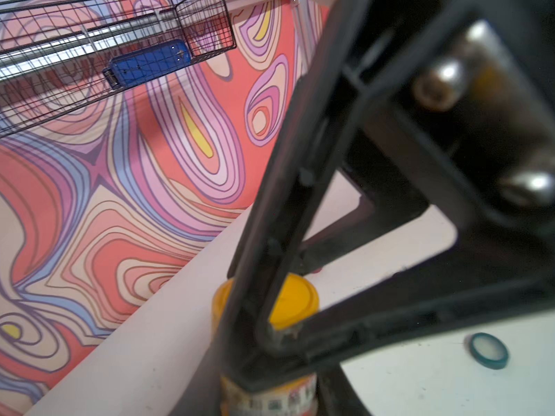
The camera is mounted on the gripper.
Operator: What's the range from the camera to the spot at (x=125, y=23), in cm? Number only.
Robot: 39.4
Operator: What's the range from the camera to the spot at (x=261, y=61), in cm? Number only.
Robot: 66.6
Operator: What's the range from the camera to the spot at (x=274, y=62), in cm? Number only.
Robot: 70.0
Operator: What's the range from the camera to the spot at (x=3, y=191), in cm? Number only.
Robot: 34.6
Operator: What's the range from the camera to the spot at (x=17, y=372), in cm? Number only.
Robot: 38.7
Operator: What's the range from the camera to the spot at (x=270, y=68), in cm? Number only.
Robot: 69.3
